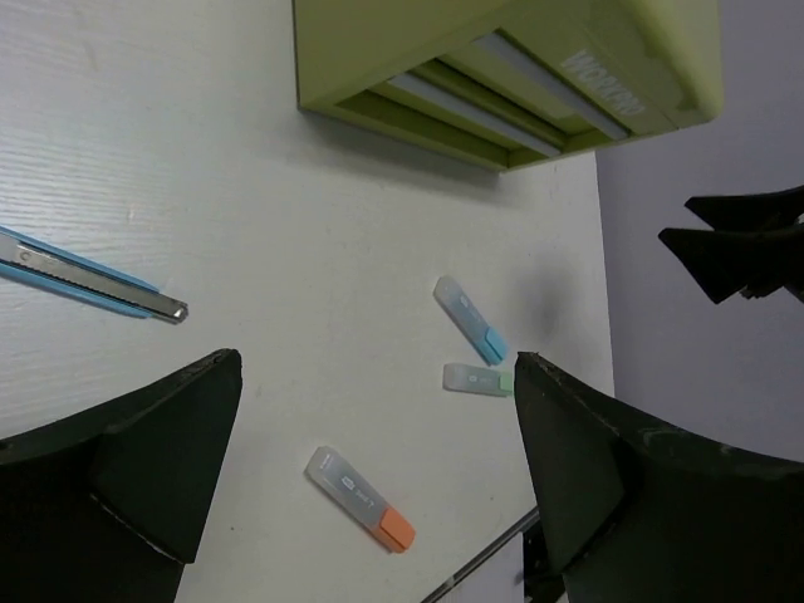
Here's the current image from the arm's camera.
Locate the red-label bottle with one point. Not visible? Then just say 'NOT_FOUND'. NOT_FOUND
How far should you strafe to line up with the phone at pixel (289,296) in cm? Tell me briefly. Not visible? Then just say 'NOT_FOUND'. NOT_FOUND
